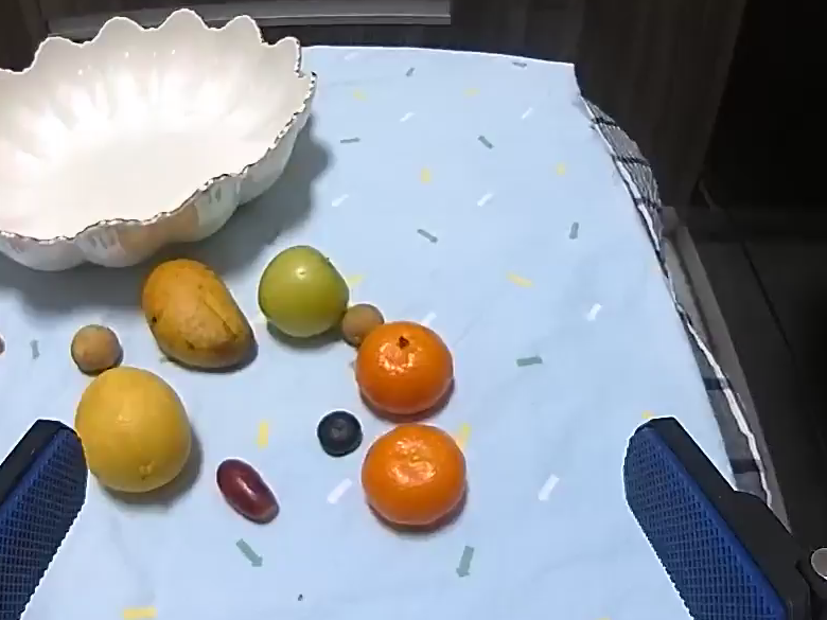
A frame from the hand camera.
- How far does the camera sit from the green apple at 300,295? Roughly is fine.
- Approximately 33 centimetres.
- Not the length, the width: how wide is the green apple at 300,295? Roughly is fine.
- Somewhere near 5 centimetres.
